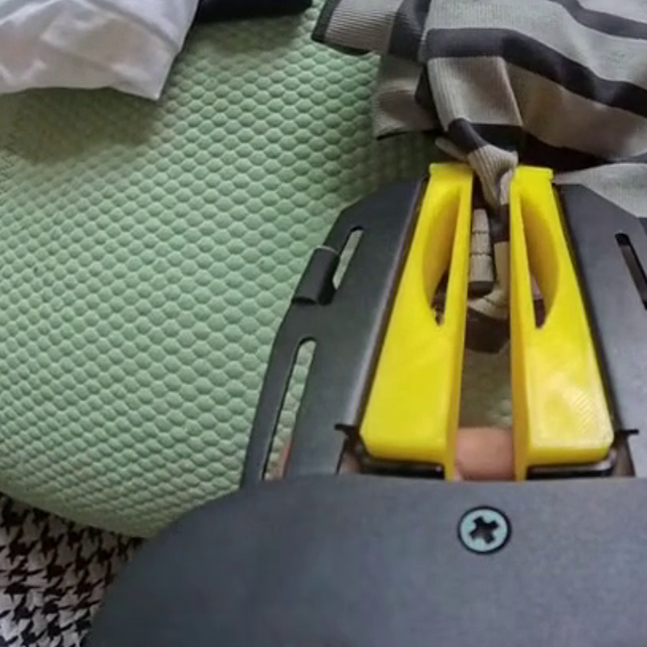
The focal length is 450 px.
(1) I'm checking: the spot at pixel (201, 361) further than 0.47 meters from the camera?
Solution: no
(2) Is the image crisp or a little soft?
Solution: A little soft
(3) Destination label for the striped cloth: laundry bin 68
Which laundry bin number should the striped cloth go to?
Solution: Bin 68
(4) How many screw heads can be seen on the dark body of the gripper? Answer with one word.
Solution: One
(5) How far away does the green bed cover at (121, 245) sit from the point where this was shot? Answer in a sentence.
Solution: The distance between the lens and the green bed cover at (121, 245) is 0.244 meters.
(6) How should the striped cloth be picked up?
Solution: Pinch a fold of it gently and lift slowly so the fabric doesn't snag or stretch.
